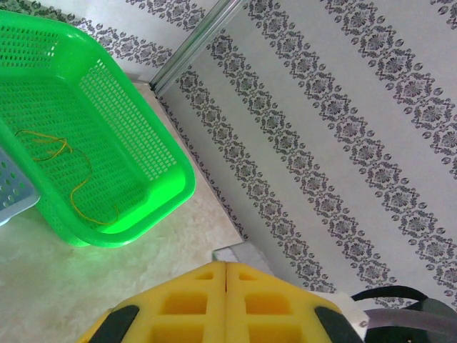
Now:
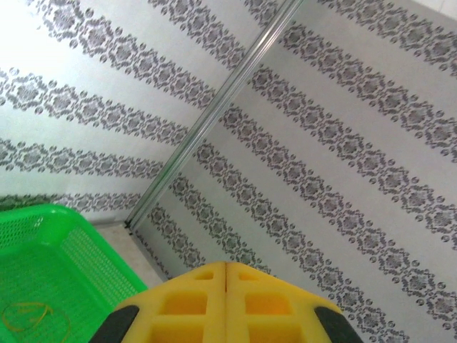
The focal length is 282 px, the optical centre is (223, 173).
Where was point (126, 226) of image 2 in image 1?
[151, 89]
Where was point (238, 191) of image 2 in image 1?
[294, 60]
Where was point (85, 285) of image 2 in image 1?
[107, 133]
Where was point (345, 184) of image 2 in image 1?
[443, 62]
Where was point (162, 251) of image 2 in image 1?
[188, 123]
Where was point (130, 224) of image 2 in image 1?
[155, 87]
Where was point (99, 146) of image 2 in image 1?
out of view
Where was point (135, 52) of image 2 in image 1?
out of view
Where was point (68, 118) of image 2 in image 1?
out of view
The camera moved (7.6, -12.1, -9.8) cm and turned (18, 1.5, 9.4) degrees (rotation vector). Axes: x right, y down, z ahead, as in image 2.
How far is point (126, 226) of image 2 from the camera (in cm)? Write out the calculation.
Match in image 1: (151, 89)
Lens distortion: small
Corrected for the turn = (151, 89) rotated by (-18, -1.5, -9.4) degrees = (140, 192)
Shift in y = 192 − 226 = -34 px
Pixels from centre = 192 − 173 = 19 px
Depth = (focal length × move down − pixels from centre × move ahead) ÷ shift = (282 × (-12.1) − 19 × (-9.8)) ÷ (-34) = (-3412.2 − (-186.2)) ÷ (-34) = -3226 ÷ (-34) = 94.9 cm
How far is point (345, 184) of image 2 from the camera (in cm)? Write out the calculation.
Match in image 1: (443, 62)
Lens distortion: small
Corrected for the turn = (443, 62) rotated by (-18, -1.5, -9.4) degrees = (402, 127)
Shift in x = 402 − 345 = 57 px
Pixels from centre = 402 − 223 = 179 px
Depth = (focal length × move right − pixels from centre × move ahead) ÷ shift = (282 × 7.6 − 179 × (-9.8)) ÷ 57 = (2143.2 − (-1754.2)) ÷ 57 = 3897.4 ÷ 57 = 68.4 cm
